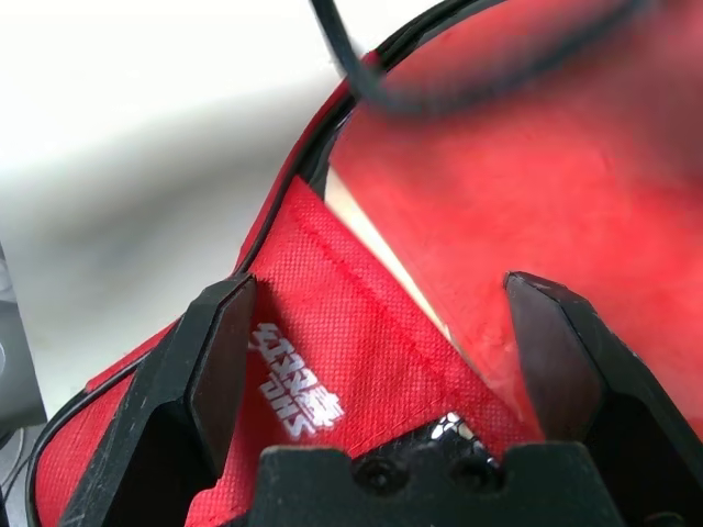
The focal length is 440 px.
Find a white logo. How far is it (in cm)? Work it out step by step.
Location: (293, 381)
Edge pixels: (267, 399), (305, 366)
Apparent size = sqrt((305 - 267)^2 + (399 - 366)^2) = 50 px
Real size ≈ 1.4 cm
Distance = focal length * real size / apparent size = 440 * 1.4 / 50 = 12.3 cm
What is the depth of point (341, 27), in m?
0.16
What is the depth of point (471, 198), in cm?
13.3
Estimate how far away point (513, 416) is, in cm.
11.3
